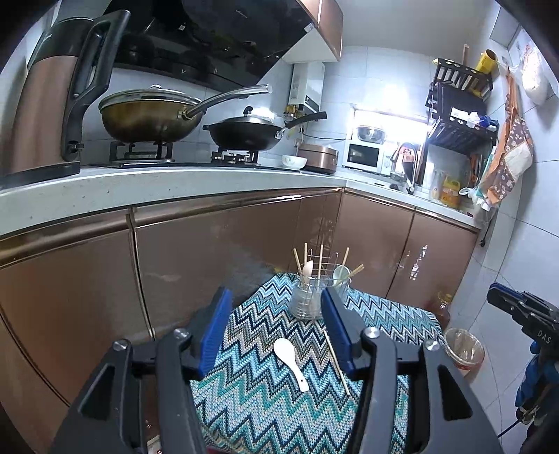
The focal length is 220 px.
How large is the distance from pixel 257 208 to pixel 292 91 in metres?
1.33

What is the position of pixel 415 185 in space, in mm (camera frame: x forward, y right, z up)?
(1439, 1125, 401)

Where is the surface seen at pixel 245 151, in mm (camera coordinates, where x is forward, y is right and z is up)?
(825, -127, 344)

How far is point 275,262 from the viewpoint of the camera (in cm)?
70.1

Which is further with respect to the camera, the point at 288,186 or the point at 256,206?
the point at 288,186

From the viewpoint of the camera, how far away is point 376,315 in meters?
0.57

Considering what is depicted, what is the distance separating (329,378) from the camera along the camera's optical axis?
1.153 feet

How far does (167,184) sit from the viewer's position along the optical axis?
0.29 metres

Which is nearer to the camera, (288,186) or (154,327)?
(154,327)

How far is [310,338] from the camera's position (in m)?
0.47

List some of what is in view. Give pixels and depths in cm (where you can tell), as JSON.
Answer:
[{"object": "white spoon", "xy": [291, 363], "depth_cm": 37.6}, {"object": "zigzag-patterned cloth", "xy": [252, 402], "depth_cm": 28.5}, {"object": "kettle", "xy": [45, 105]}]

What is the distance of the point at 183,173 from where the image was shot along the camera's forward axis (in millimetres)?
305

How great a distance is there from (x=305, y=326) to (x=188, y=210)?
387 mm

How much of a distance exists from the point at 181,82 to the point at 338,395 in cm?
120.1

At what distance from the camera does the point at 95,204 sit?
0.20 metres

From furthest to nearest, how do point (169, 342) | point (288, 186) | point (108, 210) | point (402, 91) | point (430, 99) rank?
point (402, 91), point (430, 99), point (288, 186), point (108, 210), point (169, 342)

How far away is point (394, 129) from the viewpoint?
1442 mm

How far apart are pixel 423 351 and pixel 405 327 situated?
0.60 meters
